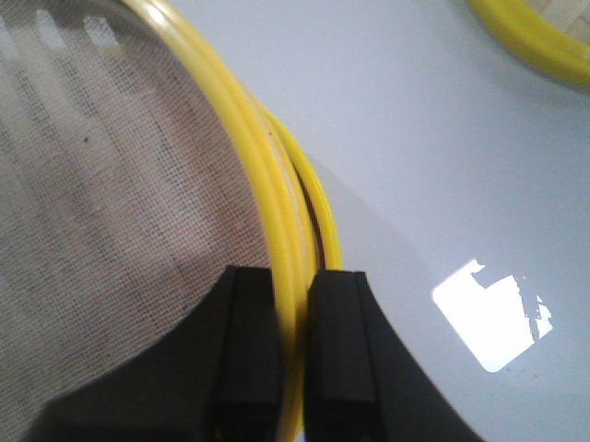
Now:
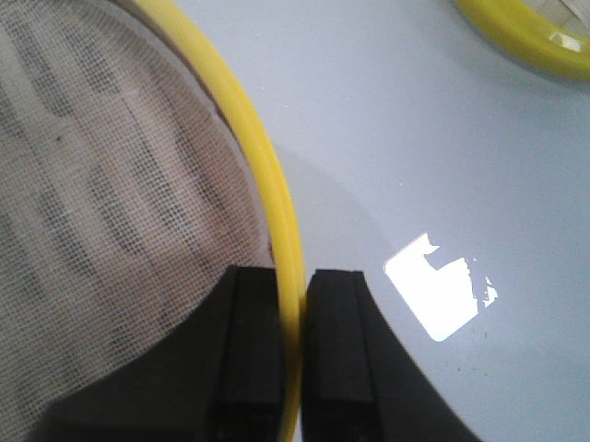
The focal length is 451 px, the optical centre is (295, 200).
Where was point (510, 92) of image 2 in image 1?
[547, 111]
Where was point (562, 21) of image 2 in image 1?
out of view
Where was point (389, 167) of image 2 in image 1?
[430, 189]
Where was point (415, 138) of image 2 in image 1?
[454, 160]
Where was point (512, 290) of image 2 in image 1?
[565, 308]
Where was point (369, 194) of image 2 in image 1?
[412, 216]
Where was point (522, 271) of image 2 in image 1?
[574, 288]
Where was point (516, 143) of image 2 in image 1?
[558, 160]
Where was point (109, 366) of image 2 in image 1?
hidden
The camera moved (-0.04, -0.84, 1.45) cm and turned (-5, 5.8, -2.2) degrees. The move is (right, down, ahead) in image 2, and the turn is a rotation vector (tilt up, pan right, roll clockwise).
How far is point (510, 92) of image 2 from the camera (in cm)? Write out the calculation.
In image 1: (547, 111)
Lens distortion: small
Without the rotation = (547, 111) rotated by (5, -5.8, 2.2) degrees = (498, 84)
Parallax in x = 498 - 510 = -12 px
Pixels from centre = 498 - 295 = 203 px
Depth = (focal length * move right - pixels from centre * move ahead) / parallax = (451 * (-0.04) - 203 * 1.45) / (-12) = (-18.04 - 294.35) / (-12) = -312.39 / (-12) = 26.0 cm
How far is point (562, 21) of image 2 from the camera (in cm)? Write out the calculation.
In image 1: out of view, so can't triangulate
Depth by eye: about 24.2 cm
